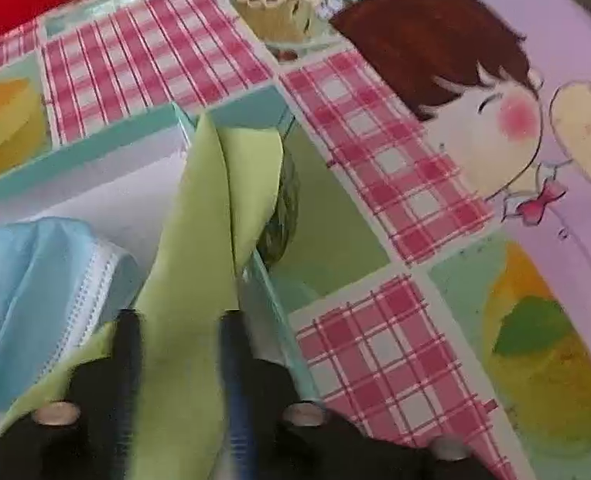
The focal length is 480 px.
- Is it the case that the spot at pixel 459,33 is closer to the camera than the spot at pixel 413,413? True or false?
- false
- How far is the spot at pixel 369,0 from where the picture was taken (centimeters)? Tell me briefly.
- Maybe 26.3 cm.
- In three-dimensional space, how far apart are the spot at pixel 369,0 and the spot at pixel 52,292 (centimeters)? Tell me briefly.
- Roughly 23.9 cm in a straight line.
